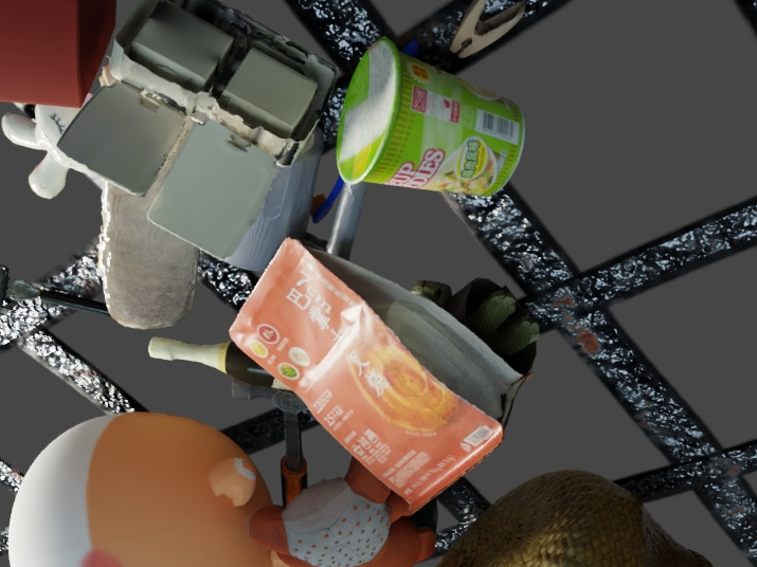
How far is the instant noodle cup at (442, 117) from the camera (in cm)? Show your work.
Edge pixels: (338, 119), (523, 119)
Real size across the line of sight ≈ 12.9 cm
Apparent size = 523 - 338 = 185 px
Focal length ≈ 970 px
Depth = focal length * real size / apparent size = 970 * 12.9 / 185 = 67.6 cm
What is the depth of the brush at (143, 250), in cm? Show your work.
Edge pixels: (148, 188), (148, 330)
Real size across the line of sight ≈ 11.6 cm
Apparent size = 330 - 188 = 142 px
Depth = focal length * real size / apparent size = 970 * 11.6 / 142 = 79.2 cm
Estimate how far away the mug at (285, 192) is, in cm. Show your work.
Edge pixels: (319, 130), (235, 267)
Real size across the line of sight ≈ 12.5 cm
Apparent size = sqrt((319 - 235)^2 + (267 - 130)^2) = 161 px
Depth = focal length * real size / apparent size = 970 * 12.5 / 161 = 75.3 cm
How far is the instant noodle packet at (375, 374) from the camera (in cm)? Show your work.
Edge pixels: (270, 261), (483, 459)
Real size across the line of sight ≈ 23.5 cm
Apparent size = sqrt((483 - 270)^2 + (459 - 261)^2) = 291 px
Depth = focal length * real size / apparent size = 970 * 23.5 / 291 = 78.3 cm
